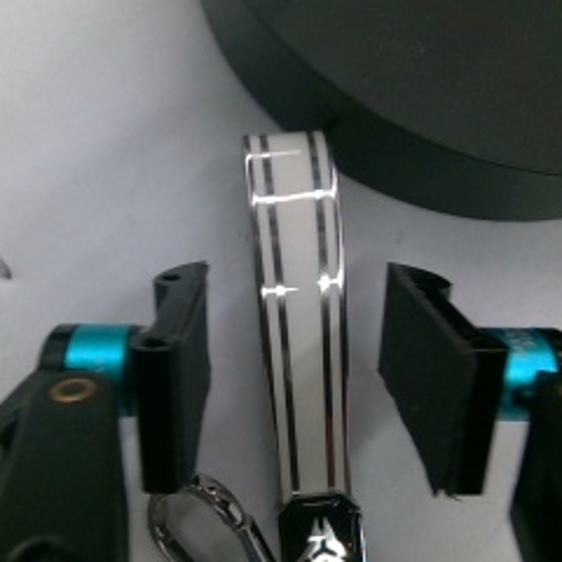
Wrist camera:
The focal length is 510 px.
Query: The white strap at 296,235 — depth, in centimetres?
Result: Approximately 9.6 cm.
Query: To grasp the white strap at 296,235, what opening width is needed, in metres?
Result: Probably around 0.015 m.
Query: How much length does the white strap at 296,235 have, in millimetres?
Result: My estimate is 69 mm.
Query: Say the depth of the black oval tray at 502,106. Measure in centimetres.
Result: It's 12.0 cm away.
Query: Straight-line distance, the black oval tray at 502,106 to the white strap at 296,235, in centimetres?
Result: Best guess: 6.6 cm.
